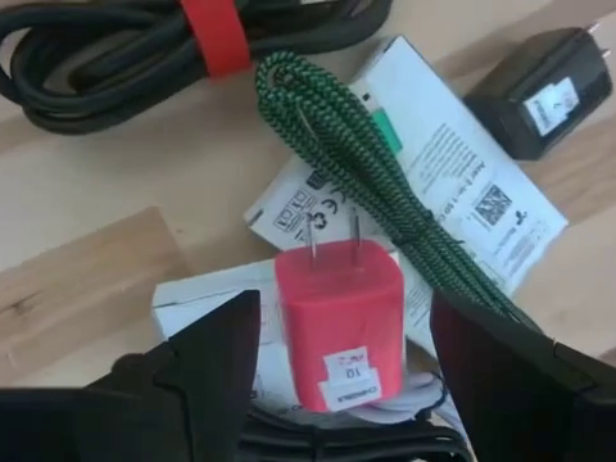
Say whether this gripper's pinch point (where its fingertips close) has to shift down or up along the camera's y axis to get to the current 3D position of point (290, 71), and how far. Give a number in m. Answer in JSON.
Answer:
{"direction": "up", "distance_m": 0.066}

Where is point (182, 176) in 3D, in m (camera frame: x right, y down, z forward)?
(-0.045, -0.020, 0.149)

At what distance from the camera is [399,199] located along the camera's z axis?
0.14 metres

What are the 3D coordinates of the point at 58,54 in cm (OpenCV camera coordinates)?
(-7.1, -5.0, 11.7)

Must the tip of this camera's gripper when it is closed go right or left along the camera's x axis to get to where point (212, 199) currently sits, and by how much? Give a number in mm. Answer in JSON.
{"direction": "left", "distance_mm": 46}

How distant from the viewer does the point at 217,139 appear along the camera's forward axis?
149 mm

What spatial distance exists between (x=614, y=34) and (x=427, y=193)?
4.68 inches

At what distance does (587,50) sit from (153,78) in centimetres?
14.6

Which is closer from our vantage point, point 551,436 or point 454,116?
point 551,436

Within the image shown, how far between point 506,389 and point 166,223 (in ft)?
0.40

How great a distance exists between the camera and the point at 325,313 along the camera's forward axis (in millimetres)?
107

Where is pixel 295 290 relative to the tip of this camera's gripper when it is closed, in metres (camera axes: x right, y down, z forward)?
(-0.014, -0.003, 0.003)

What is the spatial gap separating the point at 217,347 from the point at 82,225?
9.7 cm

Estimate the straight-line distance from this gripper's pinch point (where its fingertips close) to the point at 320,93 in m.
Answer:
0.06

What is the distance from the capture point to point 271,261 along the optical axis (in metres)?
0.15

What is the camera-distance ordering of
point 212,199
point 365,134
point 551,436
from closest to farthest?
point 551,436 < point 365,134 < point 212,199

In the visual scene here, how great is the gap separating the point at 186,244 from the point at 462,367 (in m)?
0.11

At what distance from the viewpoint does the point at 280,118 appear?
0.412 ft

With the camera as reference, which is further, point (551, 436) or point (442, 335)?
point (442, 335)

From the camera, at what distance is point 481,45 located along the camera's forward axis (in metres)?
0.17

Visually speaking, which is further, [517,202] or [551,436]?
[517,202]

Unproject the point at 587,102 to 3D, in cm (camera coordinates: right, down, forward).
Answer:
(10.1, -4.7, 15.0)

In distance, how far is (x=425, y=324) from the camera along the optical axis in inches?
6.92

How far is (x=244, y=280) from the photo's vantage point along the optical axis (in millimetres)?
140

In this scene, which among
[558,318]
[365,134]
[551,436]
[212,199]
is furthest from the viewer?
[558,318]

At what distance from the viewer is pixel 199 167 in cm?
15.0

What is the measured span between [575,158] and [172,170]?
181mm
